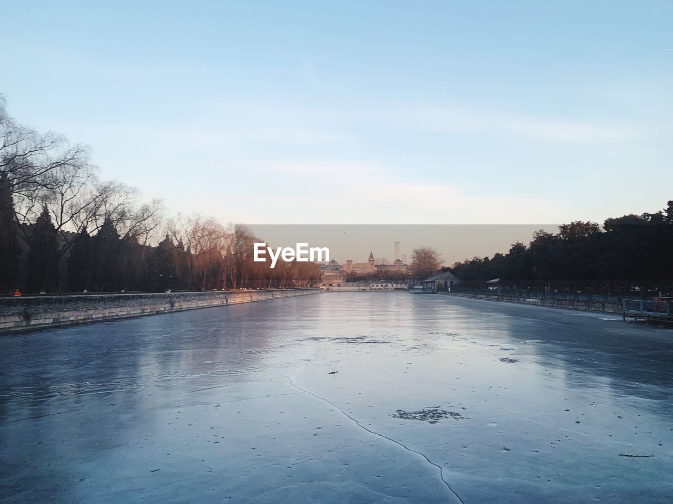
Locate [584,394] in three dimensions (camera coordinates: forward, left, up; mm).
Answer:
(8844, -4418, -2544)

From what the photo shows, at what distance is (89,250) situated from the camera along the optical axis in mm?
49469

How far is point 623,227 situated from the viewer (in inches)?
1826

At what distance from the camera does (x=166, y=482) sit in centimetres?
496

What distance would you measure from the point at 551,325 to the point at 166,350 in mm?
19443

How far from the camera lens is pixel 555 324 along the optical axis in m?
26.5

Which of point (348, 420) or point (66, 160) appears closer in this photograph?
point (348, 420)

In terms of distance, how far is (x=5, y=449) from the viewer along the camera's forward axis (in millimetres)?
6082

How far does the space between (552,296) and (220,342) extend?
41232mm

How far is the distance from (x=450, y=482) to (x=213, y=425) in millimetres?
3481

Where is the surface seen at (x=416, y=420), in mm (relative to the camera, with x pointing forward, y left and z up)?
(7113, -1142, -2423)

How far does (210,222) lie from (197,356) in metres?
58.9

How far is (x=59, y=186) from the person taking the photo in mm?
35219

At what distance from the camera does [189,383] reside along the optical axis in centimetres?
999

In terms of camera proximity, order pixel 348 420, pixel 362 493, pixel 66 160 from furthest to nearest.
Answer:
pixel 66 160 > pixel 348 420 > pixel 362 493

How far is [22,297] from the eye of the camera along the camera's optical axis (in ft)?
73.4

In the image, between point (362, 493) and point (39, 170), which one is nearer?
point (362, 493)

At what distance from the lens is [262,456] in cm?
568

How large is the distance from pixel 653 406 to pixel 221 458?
22.6 ft

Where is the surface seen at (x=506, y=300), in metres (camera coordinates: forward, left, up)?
(64.88, -22.24, -6.29)

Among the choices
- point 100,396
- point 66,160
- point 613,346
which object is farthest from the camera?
point 66,160

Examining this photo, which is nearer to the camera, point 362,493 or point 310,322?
point 362,493

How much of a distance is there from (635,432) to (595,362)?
6.63m
